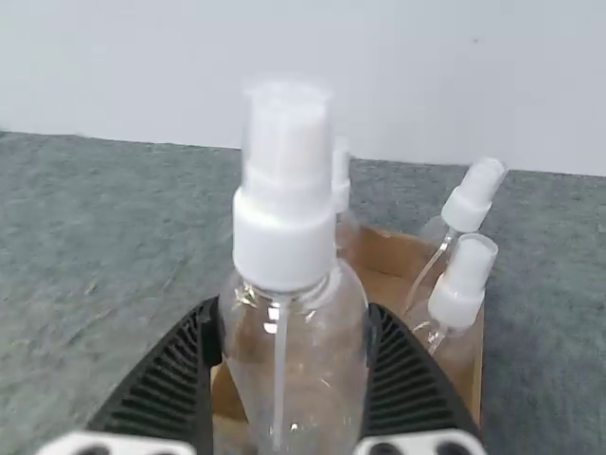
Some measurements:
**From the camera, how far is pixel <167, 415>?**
The depth is 0.087m.

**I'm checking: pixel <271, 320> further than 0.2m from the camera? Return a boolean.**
False

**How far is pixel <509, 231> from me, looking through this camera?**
The camera is 0.440m from pixel <509, 231>.

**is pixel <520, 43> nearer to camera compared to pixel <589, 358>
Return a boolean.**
False

